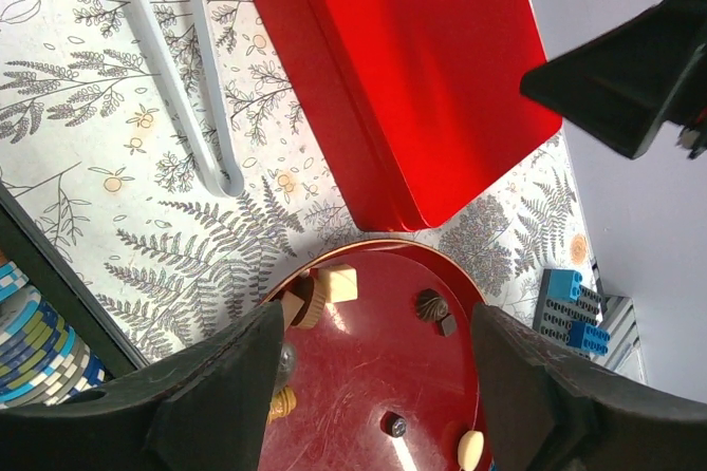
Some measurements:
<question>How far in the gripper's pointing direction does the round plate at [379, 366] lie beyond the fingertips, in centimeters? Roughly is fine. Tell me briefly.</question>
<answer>Estimated 9 cm.</answer>
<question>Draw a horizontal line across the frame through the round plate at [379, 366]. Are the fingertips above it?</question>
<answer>Yes.</answer>
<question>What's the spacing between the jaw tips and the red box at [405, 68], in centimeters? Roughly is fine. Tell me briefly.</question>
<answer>Estimated at 20 cm.</answer>
